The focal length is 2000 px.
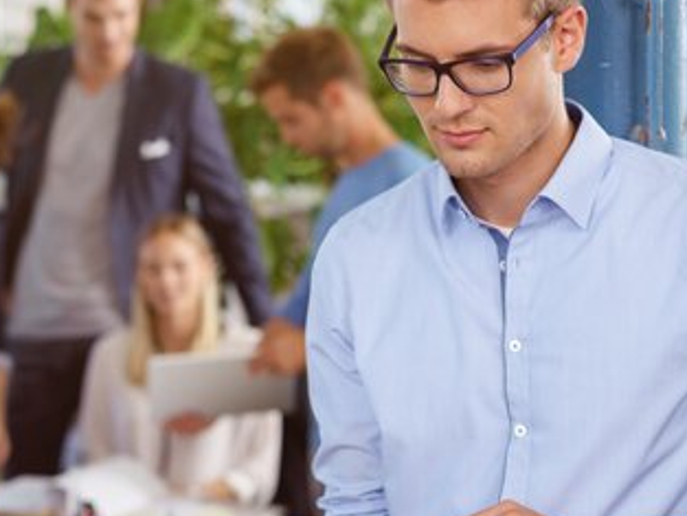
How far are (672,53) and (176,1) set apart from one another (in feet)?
13.3

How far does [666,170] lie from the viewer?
179cm

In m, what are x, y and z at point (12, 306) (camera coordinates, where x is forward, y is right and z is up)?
(4.61, -0.77, -0.11)

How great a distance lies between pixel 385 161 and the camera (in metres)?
3.87

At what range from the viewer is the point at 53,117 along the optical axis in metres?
4.60

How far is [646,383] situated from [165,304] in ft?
8.14

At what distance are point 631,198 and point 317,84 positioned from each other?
2.23 m

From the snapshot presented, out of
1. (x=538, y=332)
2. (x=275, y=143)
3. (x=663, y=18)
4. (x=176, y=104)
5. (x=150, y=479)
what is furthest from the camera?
(x=275, y=143)

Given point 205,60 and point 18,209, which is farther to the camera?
point 205,60

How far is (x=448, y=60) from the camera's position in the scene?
1.68 m

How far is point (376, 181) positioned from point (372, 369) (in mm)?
2029

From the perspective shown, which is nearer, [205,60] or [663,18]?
[663,18]

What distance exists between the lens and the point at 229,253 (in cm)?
467

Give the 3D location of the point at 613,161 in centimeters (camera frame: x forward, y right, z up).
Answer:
(179, 24, 9)

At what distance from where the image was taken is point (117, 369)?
4.22m

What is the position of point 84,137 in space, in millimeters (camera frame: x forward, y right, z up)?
(4586, -597, 279)

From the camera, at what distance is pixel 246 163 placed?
5957 millimetres

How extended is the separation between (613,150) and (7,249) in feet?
9.80

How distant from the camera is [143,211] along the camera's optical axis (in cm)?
450

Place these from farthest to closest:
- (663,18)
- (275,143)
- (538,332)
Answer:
(275,143), (663,18), (538,332)

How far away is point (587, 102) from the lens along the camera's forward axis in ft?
7.02

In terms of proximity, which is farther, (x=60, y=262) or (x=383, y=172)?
(x=60, y=262)

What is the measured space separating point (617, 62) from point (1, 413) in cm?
237
